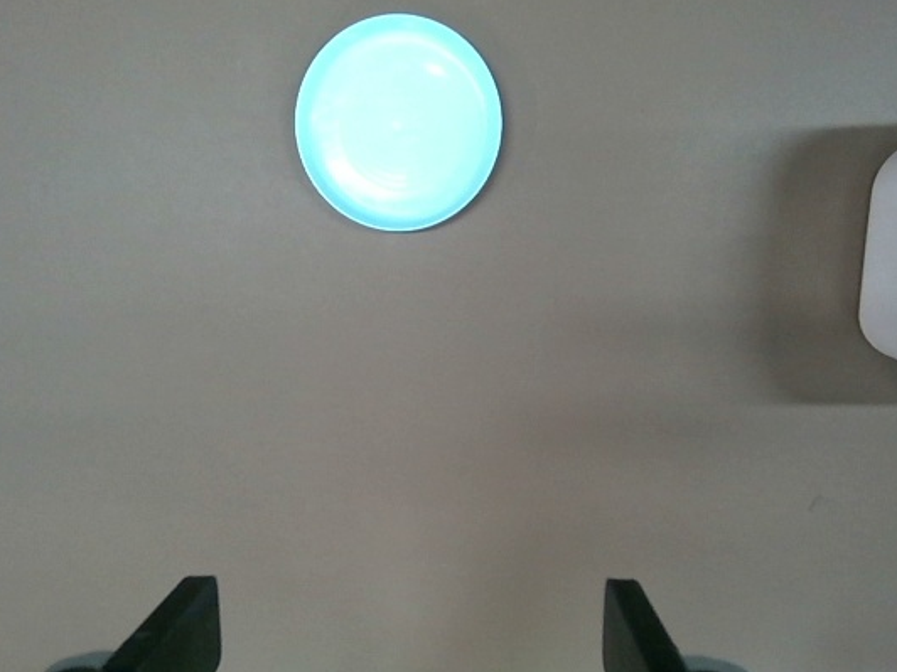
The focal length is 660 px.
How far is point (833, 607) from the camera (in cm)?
67.6
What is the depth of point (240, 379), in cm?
65.0
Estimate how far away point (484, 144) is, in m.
0.587
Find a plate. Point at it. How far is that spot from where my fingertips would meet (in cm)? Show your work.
Where the fingertips would meet: pixel (411, 616), depth ≈ 16.4 cm
Plate: pixel (400, 110), depth ≈ 58.9 cm
Ahead = object depth − fingertip depth = 58.9 − 16.4 = 42.5 cm
Right of the fingertips ≈ -3.6 cm
Down from the fingertips ≈ -29.7 cm
Distance = √(ahead² + right² + down²) = √(42.5² + (-3.6)² + (-29.7)²) = 52.0 cm
